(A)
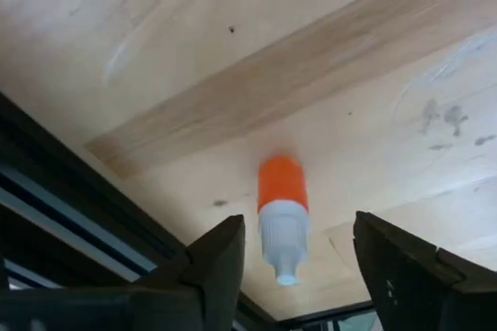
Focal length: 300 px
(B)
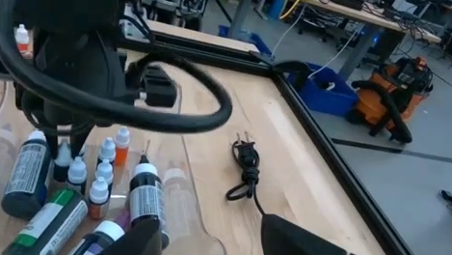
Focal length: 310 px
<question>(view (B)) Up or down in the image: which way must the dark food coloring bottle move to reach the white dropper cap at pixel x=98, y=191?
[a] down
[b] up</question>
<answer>b</answer>
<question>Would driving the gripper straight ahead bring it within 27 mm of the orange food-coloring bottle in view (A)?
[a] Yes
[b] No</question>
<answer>a</answer>
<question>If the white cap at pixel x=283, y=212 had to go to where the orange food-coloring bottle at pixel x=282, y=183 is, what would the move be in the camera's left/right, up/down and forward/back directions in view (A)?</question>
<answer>0 mm to the left, then 10 mm up, then 8 mm forward</answer>
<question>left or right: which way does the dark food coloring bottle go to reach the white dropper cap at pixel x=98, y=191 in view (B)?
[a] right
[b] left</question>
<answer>a</answer>
